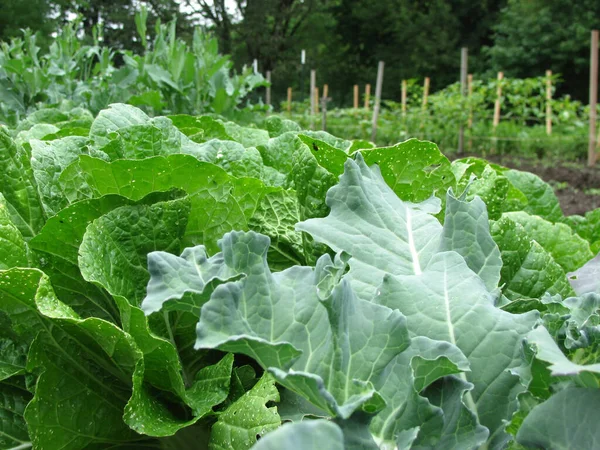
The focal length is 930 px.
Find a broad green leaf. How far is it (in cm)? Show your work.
Position in the image: (298, 324)
Edges: (150, 256), (380, 370)
Size in the image = √((380 − 150)² + (370 − 256)²) = 257 px
True size ≈ 25.8 cm
Depth = focal length × true size ÷ size in the image = 930 × 25.8 ÷ 257 = 93.4 cm
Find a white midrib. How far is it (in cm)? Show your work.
Position in the image: (453, 342)
Edges: (444, 271), (477, 418)
Size in the image = √((477 − 444)² + (418 − 271)²) = 151 px
True size ≈ 15.5 cm
Depth = focal length × true size ÷ size in the image = 930 × 15.5 ÷ 151 = 95.5 cm
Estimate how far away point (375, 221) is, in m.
1.004
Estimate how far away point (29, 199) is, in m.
1.058
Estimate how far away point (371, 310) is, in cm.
94.3
